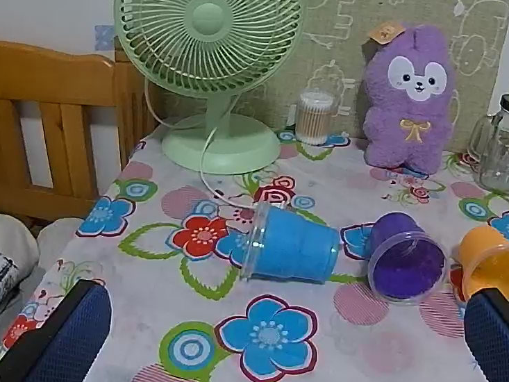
The orange cup located at column 494, row 264 stays put; if you carried the purple cup located at column 403, row 256 there, would you move it right or left across the image?
Options: left | right
=> right
Up or down in the image: which way must the purple cup located at column 403, row 256 move to reach the cotton-swab jar?
Options: down | up
=> up
To end up at the purple plush toy, should the orange cup located at column 494, row 264 be nudged left or right?
Options: right | left
=> left
The orange cup located at column 494, row 264 is where the blue cup located at column 290, row 244 has to end up. Which way does it move, left or right?
Options: left | right
=> right
For moving the purple cup located at column 403, row 256 to the purple plush toy, state the direction in the image: up or down.
Options: down | up
=> up
